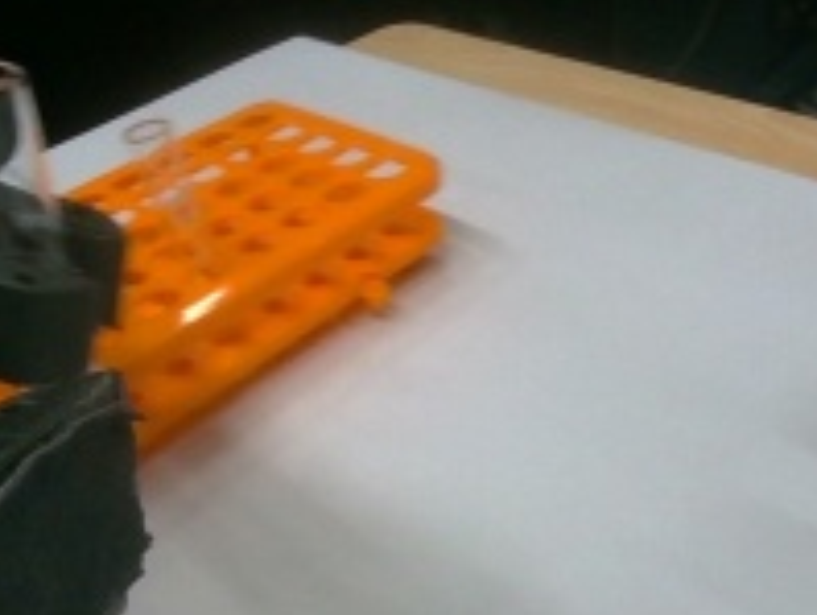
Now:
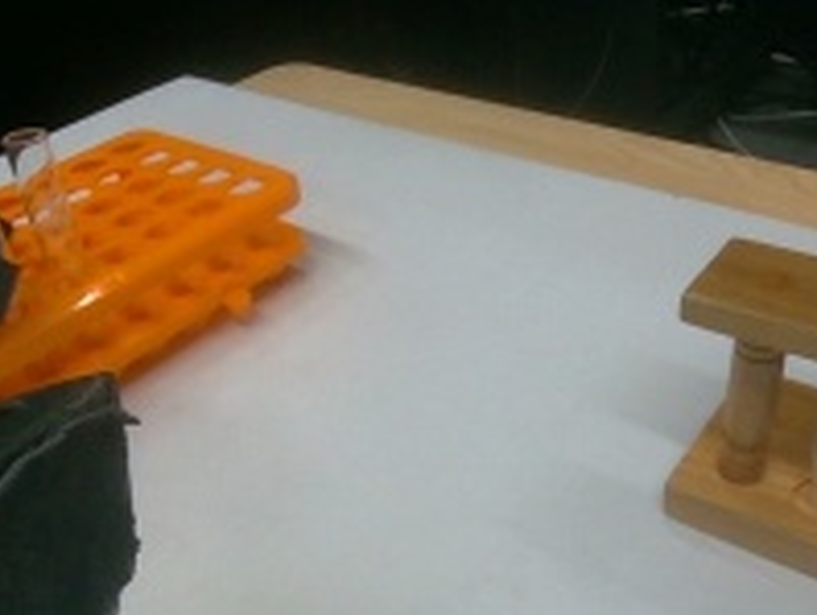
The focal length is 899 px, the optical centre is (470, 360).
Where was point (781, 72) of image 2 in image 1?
out of view
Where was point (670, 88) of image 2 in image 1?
[776, 46]
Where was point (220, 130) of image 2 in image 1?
[342, 99]
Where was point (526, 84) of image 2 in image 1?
[625, 40]
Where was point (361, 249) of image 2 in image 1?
[498, 237]
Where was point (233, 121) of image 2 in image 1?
[352, 88]
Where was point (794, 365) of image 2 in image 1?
out of view
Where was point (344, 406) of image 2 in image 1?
[493, 416]
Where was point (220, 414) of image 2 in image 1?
[361, 419]
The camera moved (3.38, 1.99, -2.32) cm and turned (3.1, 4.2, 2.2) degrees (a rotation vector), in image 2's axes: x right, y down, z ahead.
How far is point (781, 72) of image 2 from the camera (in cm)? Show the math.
Same point in image 1: out of view, so can't triangulate
Depth by eye ≈ 213.7 cm
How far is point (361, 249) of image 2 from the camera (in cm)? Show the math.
Same point in image 1: (498, 237)
Lens distortion: small
Without the rotation = (498, 237) rotated by (-3.1, -4.2, -2.2) degrees = (428, 286)
Disparity in x = 428 - 361 = 67 px
Pixels from centre = 428 - 470 = -42 px
Depth = (focal length × move right - pixels from centre × move ahead) / disparity = (899 × 3.38 - (-42) × (-2.32)) / 67 = (3038.62 - 97.44) / 67 = 2941.18 / 67 = 43.9 cm
